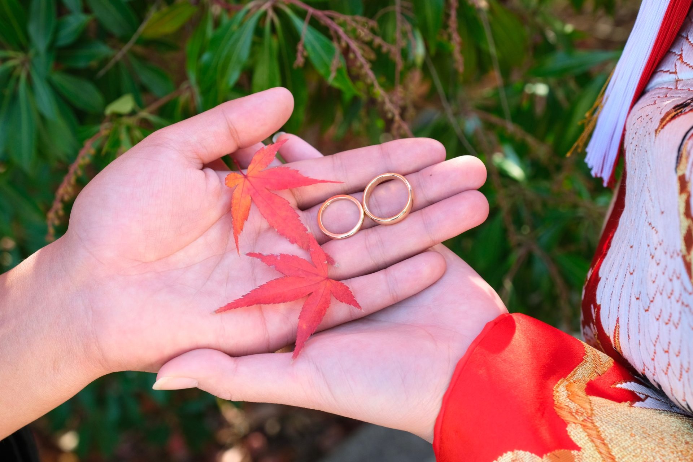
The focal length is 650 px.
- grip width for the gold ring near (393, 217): 2.2 centimeters
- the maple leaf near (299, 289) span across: 5.5 centimeters
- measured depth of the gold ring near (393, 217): 28.2 centimeters
